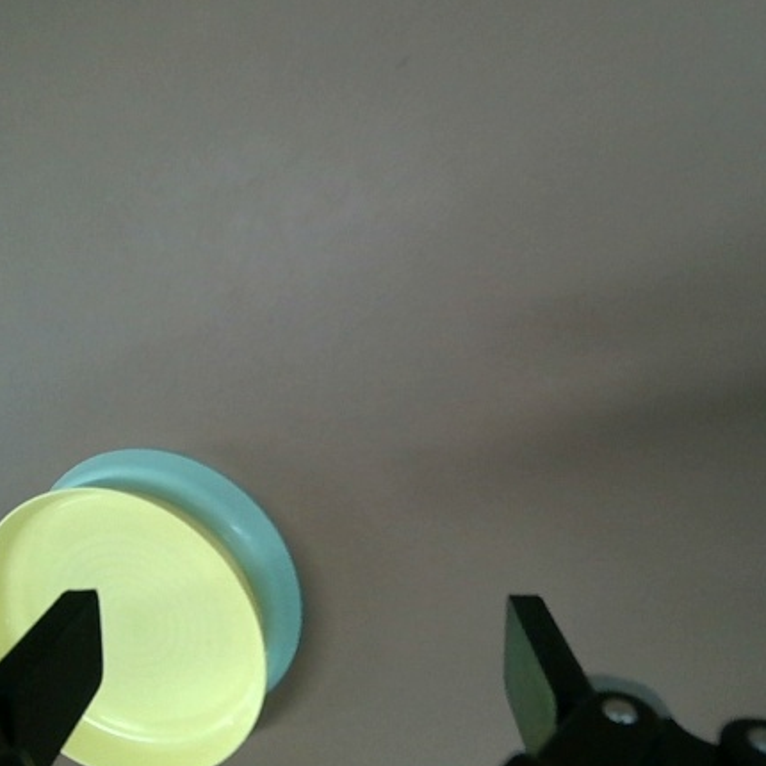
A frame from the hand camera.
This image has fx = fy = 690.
The yellow plate at (122, 654) sideways from the fingers: how far?
A) right by 5in
B) left by 5in
Answer: B
How far should the fingers shift up or down, in the wrist frame, to be in line with the yellow plate at (122, 654)?
A) up by 6in
B) down by 6in
Answer: B
What's the depth to the yellow plate at (122, 654)?
A) 16in
B) 9in
Answer: A
